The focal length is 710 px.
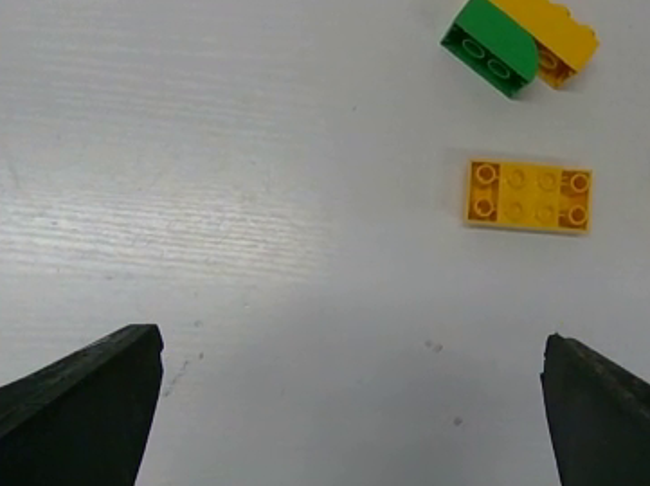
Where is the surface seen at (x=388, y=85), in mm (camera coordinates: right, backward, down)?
(33, -361, -80)

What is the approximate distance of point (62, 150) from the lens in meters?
0.351

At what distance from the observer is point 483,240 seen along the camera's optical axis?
35.8cm

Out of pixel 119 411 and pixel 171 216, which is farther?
pixel 171 216

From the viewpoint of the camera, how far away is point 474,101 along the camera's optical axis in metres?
0.362

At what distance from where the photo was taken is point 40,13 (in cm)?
35.4

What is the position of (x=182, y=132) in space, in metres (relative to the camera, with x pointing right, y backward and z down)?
(-0.069, -0.354, -0.054)

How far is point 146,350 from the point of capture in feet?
0.483

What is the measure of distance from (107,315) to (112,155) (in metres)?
0.077

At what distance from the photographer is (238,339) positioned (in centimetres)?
34.9

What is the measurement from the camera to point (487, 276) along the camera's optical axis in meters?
0.357

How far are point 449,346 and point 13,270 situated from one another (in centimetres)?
21.5

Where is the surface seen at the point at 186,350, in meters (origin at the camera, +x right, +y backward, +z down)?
(-0.067, -0.348, 0.052)

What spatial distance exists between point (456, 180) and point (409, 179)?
2.4 cm

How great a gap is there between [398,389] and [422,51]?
173mm

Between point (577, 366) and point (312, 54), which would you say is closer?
point (577, 366)

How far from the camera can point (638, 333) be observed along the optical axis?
36.0cm

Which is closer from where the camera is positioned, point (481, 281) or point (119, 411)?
point (119, 411)

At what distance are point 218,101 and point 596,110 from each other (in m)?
0.195

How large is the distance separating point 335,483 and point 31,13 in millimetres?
273

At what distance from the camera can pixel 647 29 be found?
0.370m
